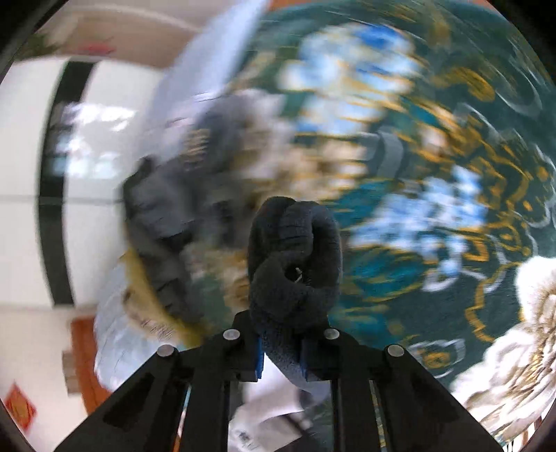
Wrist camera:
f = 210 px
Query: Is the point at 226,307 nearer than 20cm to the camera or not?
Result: no
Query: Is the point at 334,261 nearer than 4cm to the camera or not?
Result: no
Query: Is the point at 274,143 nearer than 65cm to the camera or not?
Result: yes
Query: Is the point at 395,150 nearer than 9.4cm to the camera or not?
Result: no
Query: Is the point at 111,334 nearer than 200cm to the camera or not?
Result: yes
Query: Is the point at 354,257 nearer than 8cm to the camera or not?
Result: no
